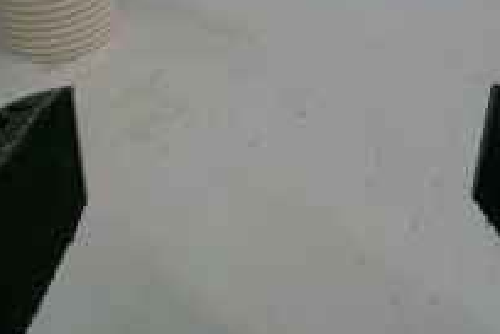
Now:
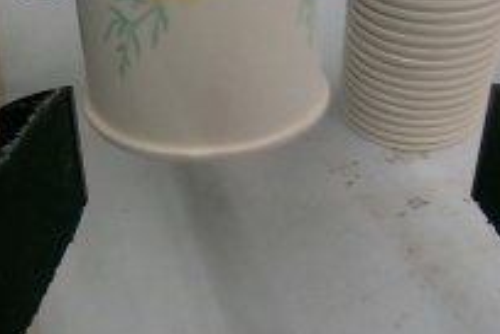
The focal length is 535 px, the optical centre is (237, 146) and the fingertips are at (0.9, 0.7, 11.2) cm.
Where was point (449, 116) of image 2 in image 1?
[82, 21]
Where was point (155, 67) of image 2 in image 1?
out of view
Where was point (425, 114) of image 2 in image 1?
[60, 24]
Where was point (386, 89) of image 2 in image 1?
[20, 10]
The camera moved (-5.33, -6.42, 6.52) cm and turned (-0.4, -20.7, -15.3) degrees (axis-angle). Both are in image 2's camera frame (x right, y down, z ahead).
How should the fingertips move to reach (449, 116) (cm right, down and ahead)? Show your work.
Match in image 1: (82, 21)
Lens distortion: small
With the camera's turn undone = (82, 21) rotated by (0.4, 20.7, 15.3) degrees = (315, 10)
Disparity in x = 315 − 449 = -134 px
Pixels from centre = 315 − 237 = 78 px
Depth = (focal length × move right − pixels from centre × move ahead) ÷ disparity = (535 × (-5.33) − 78 × 6.52) ÷ (-134) = (-2851.55 − 508.56) ÷ (-134) = -3360.11 ÷ (-134) = 25.1 cm
Right of the camera = (x − centre x) × depth ÷ focal length = (449 − 237) × 25.1 ÷ 535 = 9.9 cm
Down from the camera = (y − centre y) × depth ÷ focal length = (116 − 146) × 25.1 ÷ 535 = -1.4 cm
From the fingertips = (right, down, depth) − fingertips = (9.9, -1.4, 25.1) − (0.9, 0.7, 11.2) = (9.0, -2.1, 13.9) cm
If I closed now, would that point be between the fingertips? no
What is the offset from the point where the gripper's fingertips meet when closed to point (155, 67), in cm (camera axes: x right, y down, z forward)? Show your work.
Match in image 1: out of view, so can't triangulate
Depth ≈ 12.1 cm
Right of the camera = (x − centre x) × depth ÷ focal length = (155 − 237) × 12.1 ÷ 535 = -1.9 cm
Down from the camera = (y − centre y) × depth ÷ focal length = (67 − 146) × 12.1 ÷ 535 = -1.8 cm
From the fingertips = (right, down, depth) − fingertips = (-1.9, -1.8, 12.1) − (0.9, 0.7, 11.2) = (-2.8, -2.5, 0.9) cm
If I closed now, would that point be between the fingertips? no
